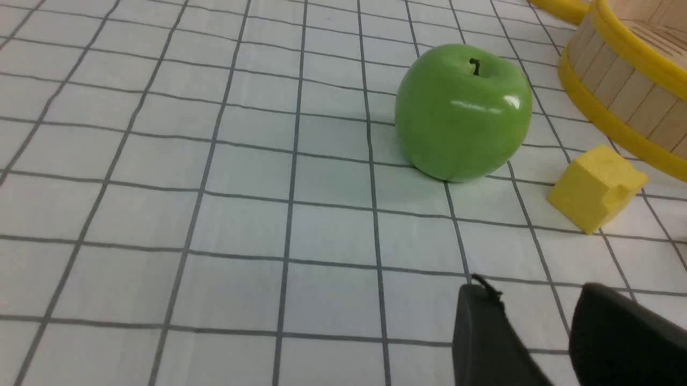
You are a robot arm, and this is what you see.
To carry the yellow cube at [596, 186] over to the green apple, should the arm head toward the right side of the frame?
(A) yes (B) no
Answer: B
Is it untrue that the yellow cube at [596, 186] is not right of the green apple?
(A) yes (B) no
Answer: A
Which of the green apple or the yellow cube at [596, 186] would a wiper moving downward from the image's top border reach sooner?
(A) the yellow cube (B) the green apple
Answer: B
